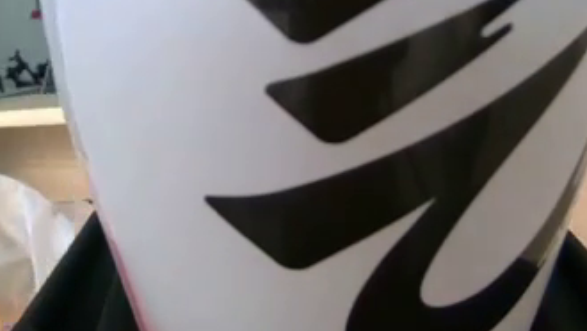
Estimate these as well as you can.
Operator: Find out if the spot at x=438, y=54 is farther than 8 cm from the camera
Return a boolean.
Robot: False
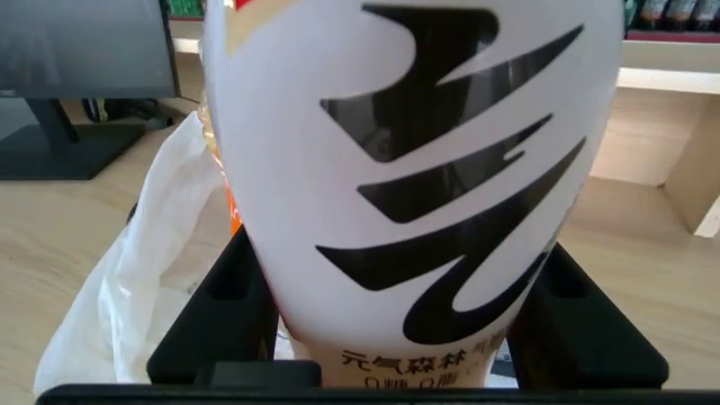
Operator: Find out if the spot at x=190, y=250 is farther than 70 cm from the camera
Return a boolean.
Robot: False
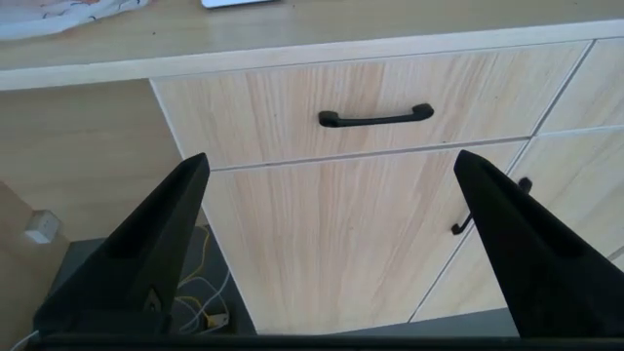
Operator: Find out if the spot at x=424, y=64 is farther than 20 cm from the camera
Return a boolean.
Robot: True
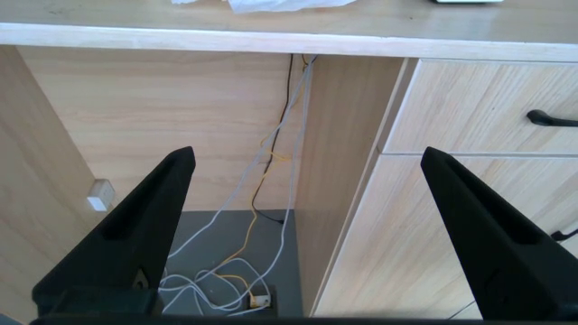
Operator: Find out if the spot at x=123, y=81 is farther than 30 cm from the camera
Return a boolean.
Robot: True
